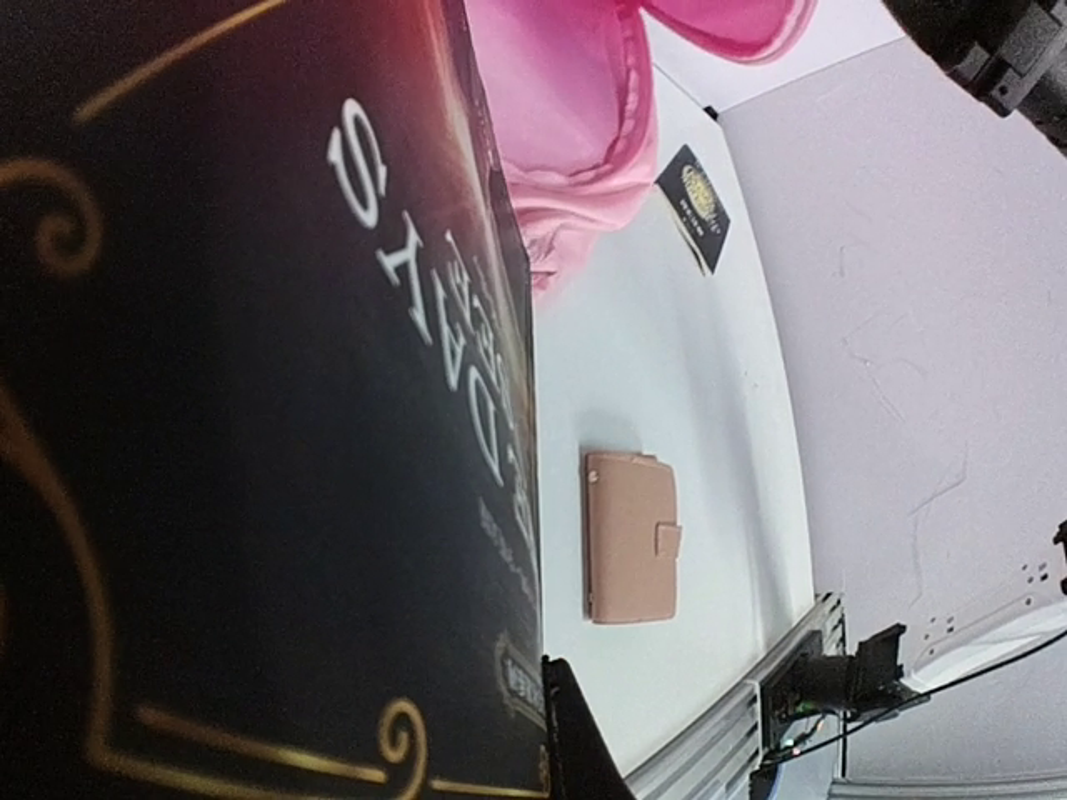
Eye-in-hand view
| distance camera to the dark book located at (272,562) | 4.4 cm |
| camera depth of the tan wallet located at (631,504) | 33.8 cm |
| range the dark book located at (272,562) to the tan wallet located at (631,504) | 31.2 cm |
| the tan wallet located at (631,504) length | 10.5 cm |
